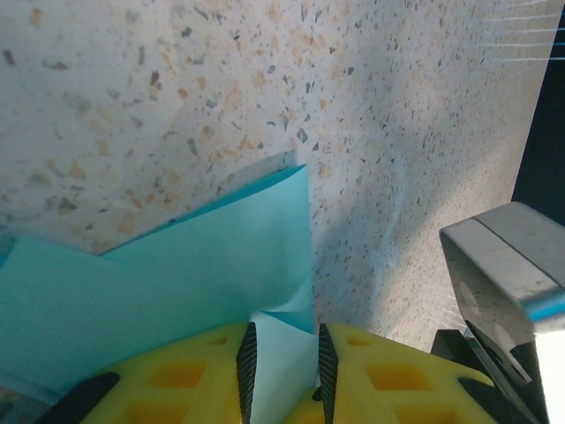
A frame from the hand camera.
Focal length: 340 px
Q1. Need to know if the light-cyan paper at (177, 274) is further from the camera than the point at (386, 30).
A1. No

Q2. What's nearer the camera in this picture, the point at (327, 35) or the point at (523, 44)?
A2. The point at (327, 35)

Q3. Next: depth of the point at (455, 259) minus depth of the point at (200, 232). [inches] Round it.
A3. 1 inch

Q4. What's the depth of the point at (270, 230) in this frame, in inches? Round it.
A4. 4 inches

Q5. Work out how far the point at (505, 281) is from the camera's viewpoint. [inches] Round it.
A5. 3 inches

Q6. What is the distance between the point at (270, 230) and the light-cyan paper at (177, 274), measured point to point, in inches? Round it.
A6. 1 inch

